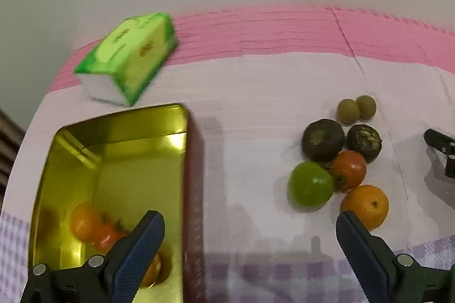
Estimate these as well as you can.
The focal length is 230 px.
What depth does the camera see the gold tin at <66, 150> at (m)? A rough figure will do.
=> 0.21 m
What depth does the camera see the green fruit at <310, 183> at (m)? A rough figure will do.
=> 0.16 m
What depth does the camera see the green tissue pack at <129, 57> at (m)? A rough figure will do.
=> 0.23 m
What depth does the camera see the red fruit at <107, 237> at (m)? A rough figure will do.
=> 0.16 m
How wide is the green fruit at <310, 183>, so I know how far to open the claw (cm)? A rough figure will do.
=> 4 cm
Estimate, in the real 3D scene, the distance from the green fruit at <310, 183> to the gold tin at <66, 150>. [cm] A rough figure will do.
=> 27 cm
